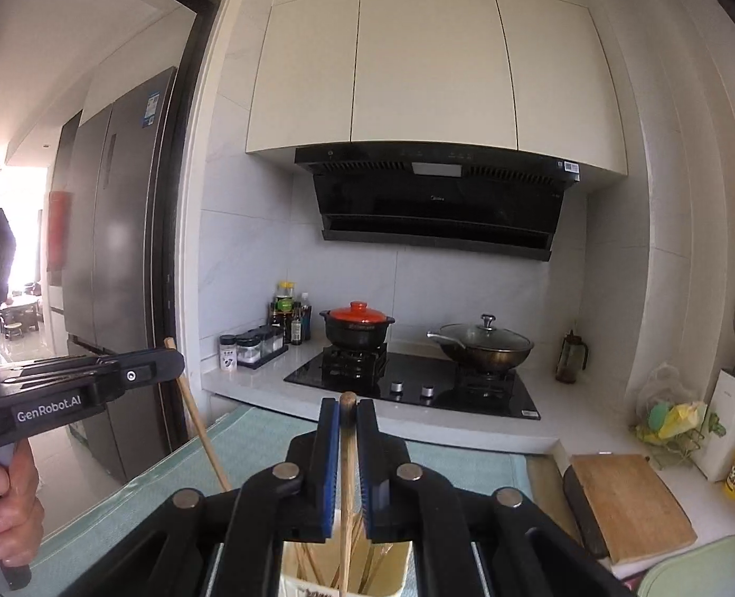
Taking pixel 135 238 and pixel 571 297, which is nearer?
pixel 135 238

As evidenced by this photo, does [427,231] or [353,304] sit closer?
[353,304]

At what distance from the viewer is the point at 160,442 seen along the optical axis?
0.91 meters

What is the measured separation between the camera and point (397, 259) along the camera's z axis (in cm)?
129.3

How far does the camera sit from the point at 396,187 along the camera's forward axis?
106.9cm

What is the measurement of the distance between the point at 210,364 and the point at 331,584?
2.631 ft

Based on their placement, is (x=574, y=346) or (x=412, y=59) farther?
(x=574, y=346)

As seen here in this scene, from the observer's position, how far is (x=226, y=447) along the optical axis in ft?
2.08

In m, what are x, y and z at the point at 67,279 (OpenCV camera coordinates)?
(-1.401, -0.124, 1.036)

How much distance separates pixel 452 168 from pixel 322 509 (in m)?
1.01

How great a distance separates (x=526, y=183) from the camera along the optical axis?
3.061 feet

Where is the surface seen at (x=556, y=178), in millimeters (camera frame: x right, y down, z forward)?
(553, -358, 787)

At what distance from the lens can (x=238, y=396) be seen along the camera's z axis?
85.6cm

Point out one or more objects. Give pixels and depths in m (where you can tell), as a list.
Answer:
- wok (483,349): 0.850 m
- pale green mat (256,447): 0.655 m
- cutting board (631,505)
- fridge (113,283): 0.900 m
- hob (414,384)
- red-lidded pot (357,323): 0.997 m

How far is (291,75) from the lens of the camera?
915mm

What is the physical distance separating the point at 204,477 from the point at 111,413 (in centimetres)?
92.2

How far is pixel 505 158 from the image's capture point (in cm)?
81.0

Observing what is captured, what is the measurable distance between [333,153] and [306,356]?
710 millimetres
